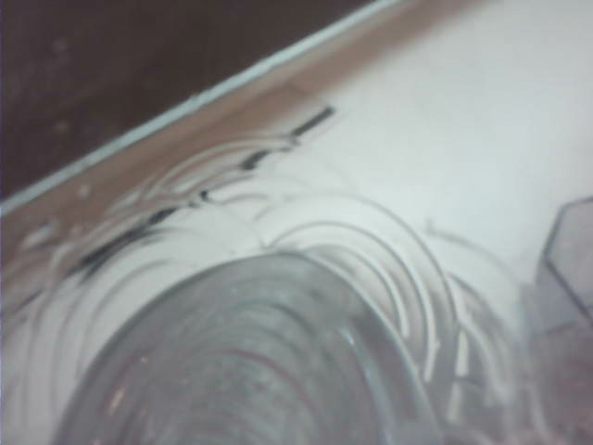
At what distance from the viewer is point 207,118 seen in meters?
0.489

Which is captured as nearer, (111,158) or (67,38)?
(67,38)

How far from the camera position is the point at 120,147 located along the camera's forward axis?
1.545 ft

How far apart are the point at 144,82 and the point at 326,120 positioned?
0.637ft

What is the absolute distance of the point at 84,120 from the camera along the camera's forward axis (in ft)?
1.390

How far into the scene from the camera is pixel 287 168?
39.9 centimetres

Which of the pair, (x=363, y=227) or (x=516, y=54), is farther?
(x=516, y=54)

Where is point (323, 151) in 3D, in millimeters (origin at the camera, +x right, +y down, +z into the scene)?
(19, -70, 407)

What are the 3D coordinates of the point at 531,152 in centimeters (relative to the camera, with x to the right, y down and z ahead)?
(19.0, -6.0, 35.5)

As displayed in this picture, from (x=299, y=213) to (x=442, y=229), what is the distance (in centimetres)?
11.5

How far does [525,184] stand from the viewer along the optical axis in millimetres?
330

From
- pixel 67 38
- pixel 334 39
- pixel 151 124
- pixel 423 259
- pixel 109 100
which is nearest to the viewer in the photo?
pixel 423 259

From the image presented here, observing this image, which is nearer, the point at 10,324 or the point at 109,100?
the point at 10,324

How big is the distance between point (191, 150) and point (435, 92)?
0.869ft

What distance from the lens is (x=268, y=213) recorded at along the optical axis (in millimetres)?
362

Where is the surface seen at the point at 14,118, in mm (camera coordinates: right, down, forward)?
(-261, -95, 379)

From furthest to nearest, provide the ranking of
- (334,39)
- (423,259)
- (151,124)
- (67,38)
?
(334,39) > (151,124) > (67,38) > (423,259)

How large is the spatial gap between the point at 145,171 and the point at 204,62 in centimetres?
14.2

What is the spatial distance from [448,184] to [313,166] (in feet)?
0.401

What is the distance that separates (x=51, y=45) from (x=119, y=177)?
0.131m

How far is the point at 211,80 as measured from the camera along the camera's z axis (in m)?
0.493

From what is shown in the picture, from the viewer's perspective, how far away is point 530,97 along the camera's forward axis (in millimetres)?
409

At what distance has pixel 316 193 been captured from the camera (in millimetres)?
367
